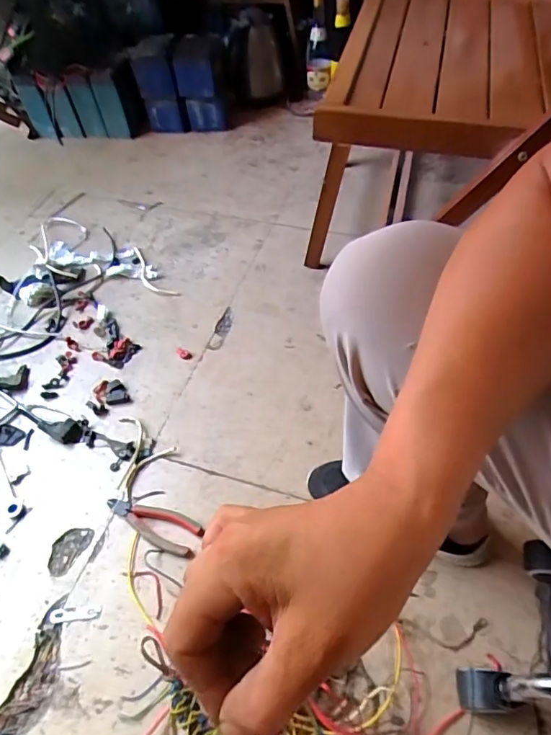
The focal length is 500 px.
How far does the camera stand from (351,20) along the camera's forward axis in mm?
1259

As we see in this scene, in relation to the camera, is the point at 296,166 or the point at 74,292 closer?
the point at 74,292

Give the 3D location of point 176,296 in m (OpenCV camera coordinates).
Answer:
(-0.197, -0.142, 0.994)

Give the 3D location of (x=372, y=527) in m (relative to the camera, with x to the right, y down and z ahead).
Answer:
(0.039, 0.065, 0.202)

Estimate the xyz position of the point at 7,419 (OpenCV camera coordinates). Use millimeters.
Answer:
(-450, 86, 837)

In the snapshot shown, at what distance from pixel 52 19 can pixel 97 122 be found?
0.992ft

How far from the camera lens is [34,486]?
2.514 feet

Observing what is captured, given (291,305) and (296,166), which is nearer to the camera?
(291,305)

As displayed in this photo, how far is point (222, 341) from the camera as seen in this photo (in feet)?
2.98

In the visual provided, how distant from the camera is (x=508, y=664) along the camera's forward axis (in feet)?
1.88

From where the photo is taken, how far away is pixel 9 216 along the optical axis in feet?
3.89

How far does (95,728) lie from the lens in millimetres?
573

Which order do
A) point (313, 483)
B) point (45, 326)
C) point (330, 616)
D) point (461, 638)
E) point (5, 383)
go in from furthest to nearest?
point (45, 326)
point (5, 383)
point (313, 483)
point (461, 638)
point (330, 616)

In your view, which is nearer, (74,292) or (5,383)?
(5,383)

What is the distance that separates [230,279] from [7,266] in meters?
0.50

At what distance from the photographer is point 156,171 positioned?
1.28 metres

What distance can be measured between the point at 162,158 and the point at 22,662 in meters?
1.17

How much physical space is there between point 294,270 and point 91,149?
771 mm

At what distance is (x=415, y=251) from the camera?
348 millimetres

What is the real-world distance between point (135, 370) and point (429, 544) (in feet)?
2.48

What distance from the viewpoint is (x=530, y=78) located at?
109.8 cm

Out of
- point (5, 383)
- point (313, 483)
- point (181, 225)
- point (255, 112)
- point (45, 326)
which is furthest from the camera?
point (255, 112)

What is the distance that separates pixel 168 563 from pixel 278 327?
0.44m
